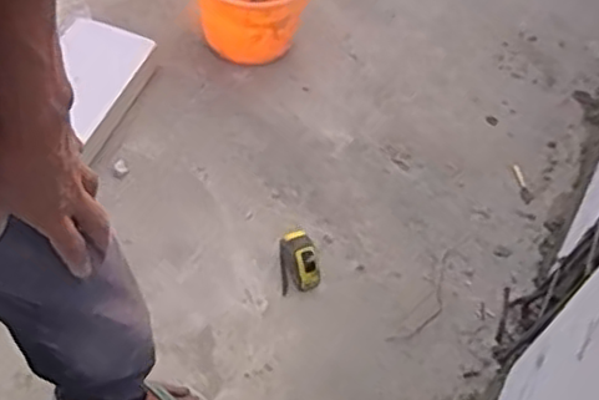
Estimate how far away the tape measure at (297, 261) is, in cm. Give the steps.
Endpoints: (296, 230), (304, 293)
Actual span ≈ 11.4 cm
Apparent span = √((304 − 296)² + (293 − 230)²) = 64 px
Focal length ≈ 790 px
Distance = focal length × actual span ÷ apparent span = 790 × 11.4 ÷ 64 = 140.7 cm
